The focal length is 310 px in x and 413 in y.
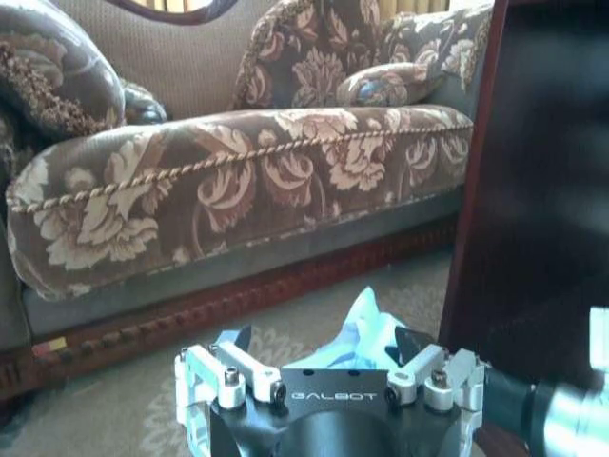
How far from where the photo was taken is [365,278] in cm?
119.6

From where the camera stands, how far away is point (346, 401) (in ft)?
0.420

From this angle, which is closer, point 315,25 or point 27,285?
point 27,285

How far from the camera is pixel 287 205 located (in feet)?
2.523

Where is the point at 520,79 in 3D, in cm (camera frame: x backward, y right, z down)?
(-60.4, 41.5, -22.3)

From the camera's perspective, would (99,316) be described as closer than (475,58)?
Yes

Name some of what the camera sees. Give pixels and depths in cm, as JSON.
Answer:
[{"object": "bag", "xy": [366, 323], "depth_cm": 49.8}]

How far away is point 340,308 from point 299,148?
471mm

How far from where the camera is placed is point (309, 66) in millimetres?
1355

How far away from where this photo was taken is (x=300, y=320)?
3.295 ft

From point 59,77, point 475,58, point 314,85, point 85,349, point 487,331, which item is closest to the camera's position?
point 59,77

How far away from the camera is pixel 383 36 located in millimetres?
1577

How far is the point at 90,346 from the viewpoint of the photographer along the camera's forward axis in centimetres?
70.7

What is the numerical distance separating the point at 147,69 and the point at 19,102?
760 millimetres

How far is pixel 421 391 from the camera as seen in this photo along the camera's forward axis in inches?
5.35

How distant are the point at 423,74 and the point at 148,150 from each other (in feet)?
3.160

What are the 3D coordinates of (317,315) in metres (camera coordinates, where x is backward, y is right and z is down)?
(-1.023, 0.027, 0.208)

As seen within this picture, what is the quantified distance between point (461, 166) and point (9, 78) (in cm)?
118.0
